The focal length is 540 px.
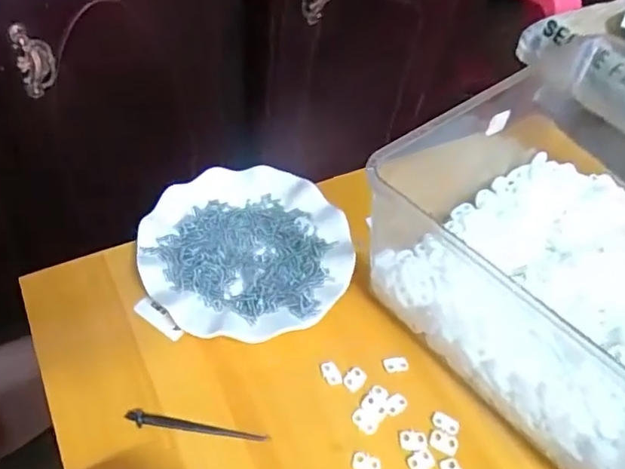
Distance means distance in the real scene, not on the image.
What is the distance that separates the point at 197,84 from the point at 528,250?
477 millimetres

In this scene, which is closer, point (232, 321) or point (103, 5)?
point (232, 321)

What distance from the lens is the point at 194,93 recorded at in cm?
74.0

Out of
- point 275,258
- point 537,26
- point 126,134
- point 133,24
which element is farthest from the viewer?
point 537,26

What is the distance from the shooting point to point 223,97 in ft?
2.55

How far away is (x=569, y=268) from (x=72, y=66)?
22.65 inches

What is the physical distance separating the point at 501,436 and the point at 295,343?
0.17 m

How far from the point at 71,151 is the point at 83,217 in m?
0.11

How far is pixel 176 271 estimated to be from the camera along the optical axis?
44.8 cm

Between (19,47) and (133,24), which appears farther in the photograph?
(133,24)

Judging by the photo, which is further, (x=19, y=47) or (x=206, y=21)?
(x=206, y=21)

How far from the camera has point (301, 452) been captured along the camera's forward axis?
38.0 cm

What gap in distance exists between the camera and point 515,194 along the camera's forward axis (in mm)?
531

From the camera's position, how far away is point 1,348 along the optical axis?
0.86m

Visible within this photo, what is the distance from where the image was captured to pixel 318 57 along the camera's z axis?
0.79m

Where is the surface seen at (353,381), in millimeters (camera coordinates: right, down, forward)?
(30, 113, 418)

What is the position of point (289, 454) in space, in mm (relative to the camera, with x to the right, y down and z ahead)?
(-17, 156, 378)

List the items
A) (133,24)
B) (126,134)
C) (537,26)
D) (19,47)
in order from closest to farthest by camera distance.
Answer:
(19,47)
(133,24)
(126,134)
(537,26)

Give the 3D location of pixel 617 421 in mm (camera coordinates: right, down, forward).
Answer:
(199, 124, 380)

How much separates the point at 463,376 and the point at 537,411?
0.176ft

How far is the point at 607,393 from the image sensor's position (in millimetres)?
389

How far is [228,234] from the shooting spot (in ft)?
1.59

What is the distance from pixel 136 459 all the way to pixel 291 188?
27.5 cm
